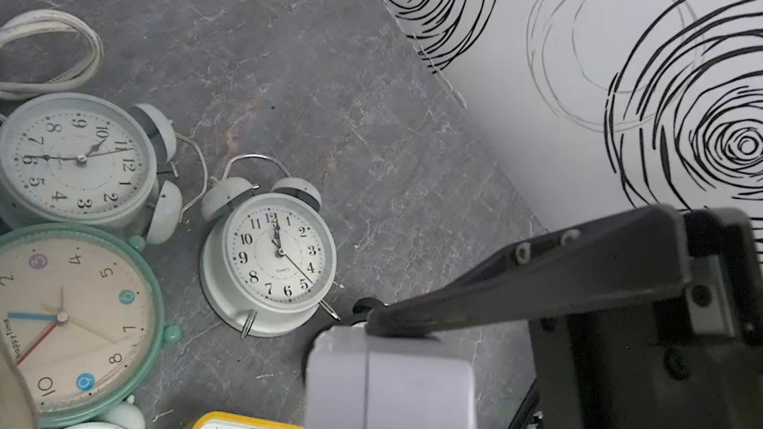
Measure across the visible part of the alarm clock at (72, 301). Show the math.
True size ≈ 12.3 cm
Edges: (27, 226), (128, 393)
Apparent size = √((128 − 27)² + (393 − 226)²) = 195 px
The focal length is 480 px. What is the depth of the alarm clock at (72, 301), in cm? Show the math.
Distance = focal length × true size / apparent size = 480 × 12.3 / 195 = 30.3 cm
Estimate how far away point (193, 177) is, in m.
0.450
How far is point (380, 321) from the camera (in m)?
0.121
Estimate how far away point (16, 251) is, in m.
0.316
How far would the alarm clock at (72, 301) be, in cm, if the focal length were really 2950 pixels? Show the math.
Distance = focal length × true size / apparent size = 2950 × 12.3 / 195 = 186.1 cm
